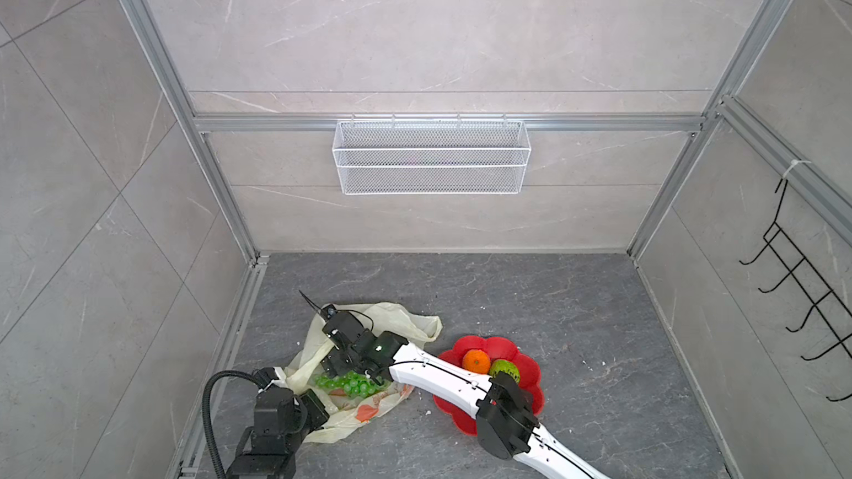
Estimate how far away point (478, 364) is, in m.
0.937
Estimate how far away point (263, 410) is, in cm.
60.4
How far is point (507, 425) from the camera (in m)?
0.641
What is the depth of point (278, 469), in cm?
56.9
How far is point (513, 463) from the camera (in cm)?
84.4
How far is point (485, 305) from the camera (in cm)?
110.6
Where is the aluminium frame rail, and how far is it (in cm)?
(258, 262), 124.3 cm
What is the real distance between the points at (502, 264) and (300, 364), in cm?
65.8
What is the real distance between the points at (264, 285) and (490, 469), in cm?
78.1
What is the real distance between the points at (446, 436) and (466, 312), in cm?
34.1
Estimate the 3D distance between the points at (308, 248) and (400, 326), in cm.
52.1
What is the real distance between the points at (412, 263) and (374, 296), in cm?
16.6
